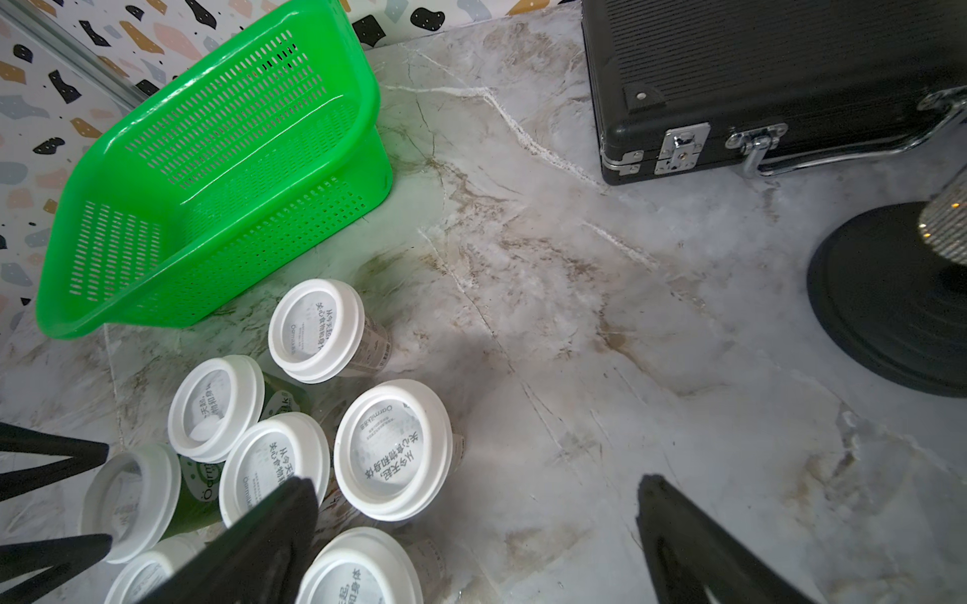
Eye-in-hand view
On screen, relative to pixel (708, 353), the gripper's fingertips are lower.
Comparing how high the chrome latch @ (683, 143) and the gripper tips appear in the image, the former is higher.
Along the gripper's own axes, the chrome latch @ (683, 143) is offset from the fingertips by 14 centimeters right, 7 centimeters up and 20 centimeters forward.
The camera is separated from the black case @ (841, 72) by 20 centimeters.
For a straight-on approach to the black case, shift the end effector 22 centimeters right and 11 centimeters up.
